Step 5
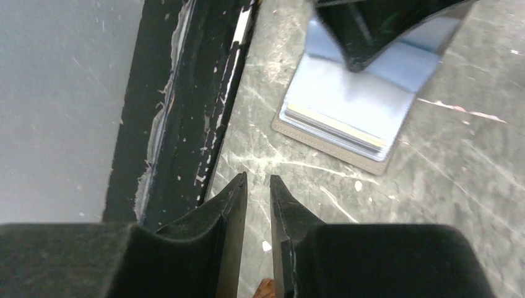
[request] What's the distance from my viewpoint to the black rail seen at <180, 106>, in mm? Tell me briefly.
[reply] Close to 278 millimeters.
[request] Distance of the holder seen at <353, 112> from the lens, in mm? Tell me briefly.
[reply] 220 millimeters, roughly.
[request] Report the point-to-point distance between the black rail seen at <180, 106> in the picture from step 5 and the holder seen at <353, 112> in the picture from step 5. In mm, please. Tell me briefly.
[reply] approx 172 millimeters
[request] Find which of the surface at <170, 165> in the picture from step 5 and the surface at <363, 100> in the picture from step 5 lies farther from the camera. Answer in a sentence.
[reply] My answer is the surface at <170, 165> in the picture from step 5.
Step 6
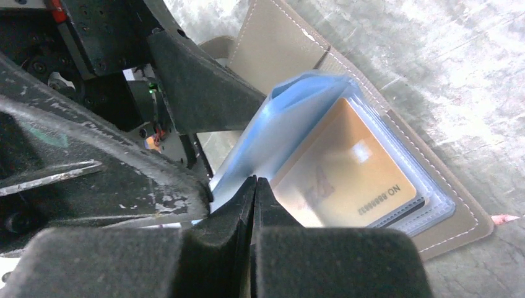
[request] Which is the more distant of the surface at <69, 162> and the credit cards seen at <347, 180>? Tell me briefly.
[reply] I'd go with the credit cards seen at <347, 180>.
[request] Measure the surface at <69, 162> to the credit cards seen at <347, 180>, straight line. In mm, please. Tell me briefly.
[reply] They're about 119 millimeters apart.
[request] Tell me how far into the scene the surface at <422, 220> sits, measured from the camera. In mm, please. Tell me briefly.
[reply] Around 118 millimeters.
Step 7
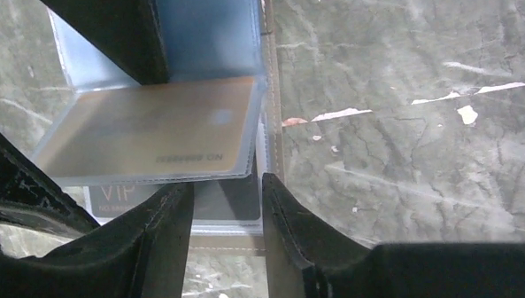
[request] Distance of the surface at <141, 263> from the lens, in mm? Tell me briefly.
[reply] Somewhere near 72 millimeters.
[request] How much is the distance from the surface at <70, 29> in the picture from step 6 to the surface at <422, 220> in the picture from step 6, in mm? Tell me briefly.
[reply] Looks like 189 millimeters.
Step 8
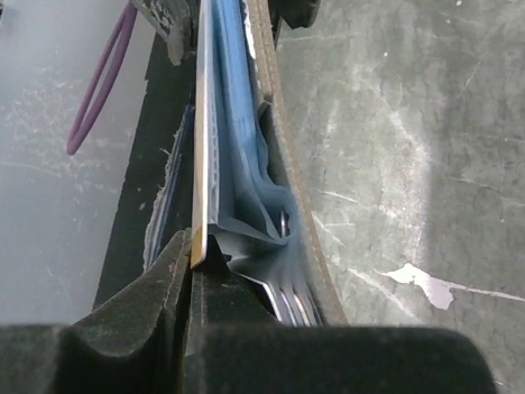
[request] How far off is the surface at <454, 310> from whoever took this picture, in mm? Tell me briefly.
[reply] Somewhere near 236 millimeters.
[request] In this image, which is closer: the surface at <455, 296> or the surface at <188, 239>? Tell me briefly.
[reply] The surface at <188, 239> is in front.
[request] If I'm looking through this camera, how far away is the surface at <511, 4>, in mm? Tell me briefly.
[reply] It's 253 millimeters away.
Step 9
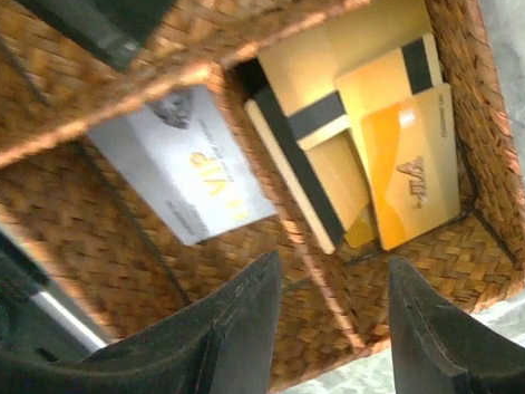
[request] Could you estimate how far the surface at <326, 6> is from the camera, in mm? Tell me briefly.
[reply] Maybe 165 millimeters.
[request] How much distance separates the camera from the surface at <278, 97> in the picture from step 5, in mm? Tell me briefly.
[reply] 250 millimeters from the camera.
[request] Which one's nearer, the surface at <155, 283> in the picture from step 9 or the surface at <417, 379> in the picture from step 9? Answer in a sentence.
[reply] The surface at <417, 379> in the picture from step 9 is in front.
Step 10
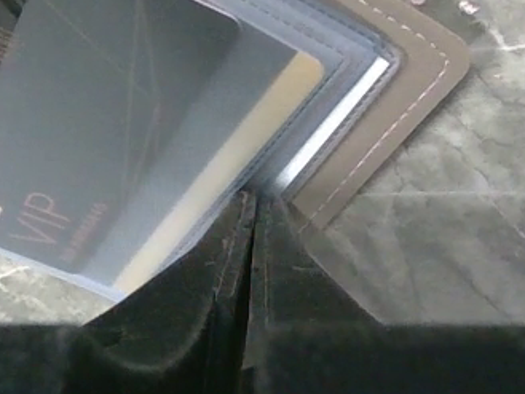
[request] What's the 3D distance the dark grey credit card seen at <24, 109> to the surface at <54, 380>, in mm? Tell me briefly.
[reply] About 103 millimeters.
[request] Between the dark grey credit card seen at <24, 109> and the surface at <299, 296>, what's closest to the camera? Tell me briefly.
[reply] The surface at <299, 296> is the nearer one.
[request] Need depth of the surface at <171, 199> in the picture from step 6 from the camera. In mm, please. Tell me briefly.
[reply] Maybe 84 millimeters.
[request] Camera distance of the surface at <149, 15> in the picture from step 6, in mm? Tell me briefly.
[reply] Approximately 155 millimeters.
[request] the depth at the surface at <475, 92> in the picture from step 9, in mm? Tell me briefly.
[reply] 192 millimeters.
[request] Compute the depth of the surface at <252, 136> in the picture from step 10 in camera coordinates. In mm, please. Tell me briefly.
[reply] I'd estimate 136 millimeters.
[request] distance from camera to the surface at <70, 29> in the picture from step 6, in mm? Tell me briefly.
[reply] Its depth is about 131 millimeters.
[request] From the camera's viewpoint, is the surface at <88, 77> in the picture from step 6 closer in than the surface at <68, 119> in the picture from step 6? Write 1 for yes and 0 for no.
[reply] 0
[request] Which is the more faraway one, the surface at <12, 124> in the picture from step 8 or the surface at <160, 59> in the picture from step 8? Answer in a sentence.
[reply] The surface at <12, 124> in the picture from step 8 is further away.
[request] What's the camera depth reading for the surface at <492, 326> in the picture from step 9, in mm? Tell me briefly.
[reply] 325 millimeters from the camera.
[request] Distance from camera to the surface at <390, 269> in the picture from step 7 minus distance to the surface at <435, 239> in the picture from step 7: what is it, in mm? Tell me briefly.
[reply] Just about -144 millimeters.
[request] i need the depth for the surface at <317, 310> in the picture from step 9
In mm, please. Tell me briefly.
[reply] Maybe 276 millimeters.
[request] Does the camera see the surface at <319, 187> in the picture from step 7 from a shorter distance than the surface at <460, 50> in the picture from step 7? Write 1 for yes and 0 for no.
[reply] 0
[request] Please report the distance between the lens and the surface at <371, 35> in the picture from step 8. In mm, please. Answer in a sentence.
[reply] The surface at <371, 35> in the picture from step 8 sits about 297 millimeters away.
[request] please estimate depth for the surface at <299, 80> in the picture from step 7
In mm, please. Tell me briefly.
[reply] Somewhere near 167 millimeters.
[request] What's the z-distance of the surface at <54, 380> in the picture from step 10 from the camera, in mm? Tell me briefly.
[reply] Approximately 33 millimeters.
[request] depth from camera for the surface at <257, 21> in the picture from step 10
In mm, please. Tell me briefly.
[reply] 117 millimeters, roughly.
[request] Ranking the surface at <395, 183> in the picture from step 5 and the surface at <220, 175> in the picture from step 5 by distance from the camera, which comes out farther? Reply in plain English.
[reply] Looks like the surface at <220, 175> in the picture from step 5.
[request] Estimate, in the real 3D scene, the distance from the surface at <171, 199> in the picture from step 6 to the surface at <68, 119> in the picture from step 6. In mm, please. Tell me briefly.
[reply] Estimated: 38 millimeters.
